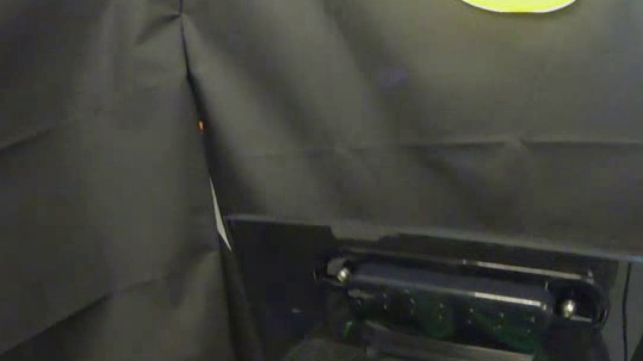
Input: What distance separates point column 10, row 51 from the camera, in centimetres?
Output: 47.8 centimetres
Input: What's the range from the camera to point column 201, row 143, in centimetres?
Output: 76.1 centimetres
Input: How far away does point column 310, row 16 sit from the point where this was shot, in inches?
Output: 27.3 inches
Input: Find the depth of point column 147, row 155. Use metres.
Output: 0.681 metres
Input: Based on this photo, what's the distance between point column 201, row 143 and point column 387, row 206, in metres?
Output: 0.399 metres
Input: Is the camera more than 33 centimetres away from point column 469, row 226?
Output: yes
